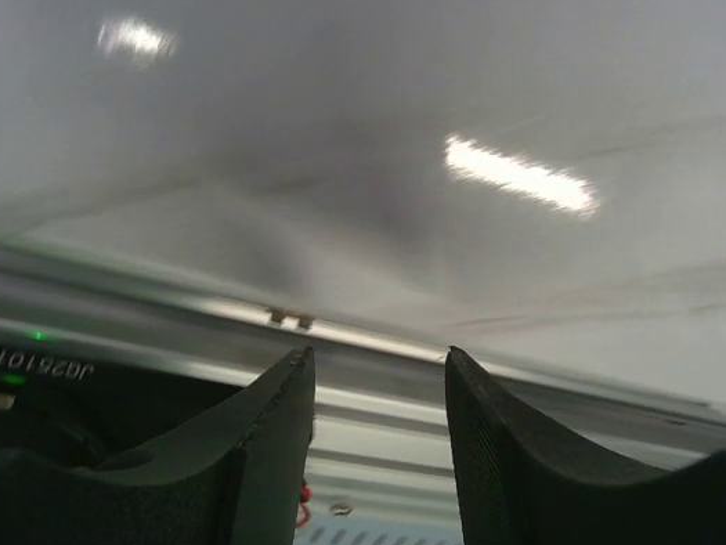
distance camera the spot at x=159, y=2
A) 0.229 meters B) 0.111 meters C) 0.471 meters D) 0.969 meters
B
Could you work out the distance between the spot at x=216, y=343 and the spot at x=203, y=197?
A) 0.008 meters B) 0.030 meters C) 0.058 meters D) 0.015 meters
C
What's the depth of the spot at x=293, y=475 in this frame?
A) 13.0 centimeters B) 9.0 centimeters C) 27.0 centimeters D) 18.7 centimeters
A
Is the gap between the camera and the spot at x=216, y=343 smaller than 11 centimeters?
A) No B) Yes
A
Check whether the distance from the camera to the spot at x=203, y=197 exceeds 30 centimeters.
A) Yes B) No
B
